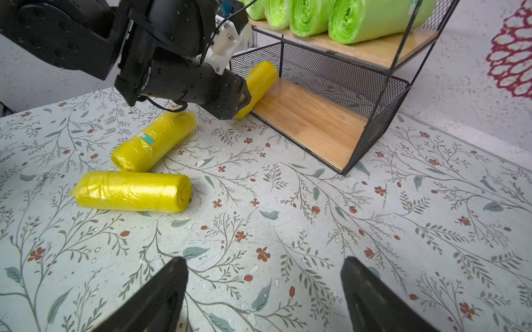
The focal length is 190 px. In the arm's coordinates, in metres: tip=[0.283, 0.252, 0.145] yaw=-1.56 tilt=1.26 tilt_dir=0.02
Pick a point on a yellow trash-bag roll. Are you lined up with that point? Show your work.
Yellow trash-bag roll: pixel (106, 189)
Going straight down, the gripper lands at: (264, 316)
Gap right in the picture ≈ -0.201 m
Gap up in the picture ≈ 0.108 m
Picture right, in the arm's axes = (cos(yaw), sin(yaw)) = (cos(-1.56), sin(-1.56)) = (0.011, -1.000)
Picture up, in the arm's axes = (-sin(yaw), cos(yaw)) = (1.000, 0.011)
Move = gap right × picture right + gap up × picture up = -0.201 × (0.011, -1.000) + 0.108 × (1.000, 0.011) = (0.106, 0.202) m
New position = tip + move = (0.283, 0.252) + (0.106, 0.202) = (0.389, 0.454) m
Distance to move = √(0.106² + 0.202²) = 0.228 m
Lined up (within 0.02 m)? 0.228 ≥ 0.02, so no
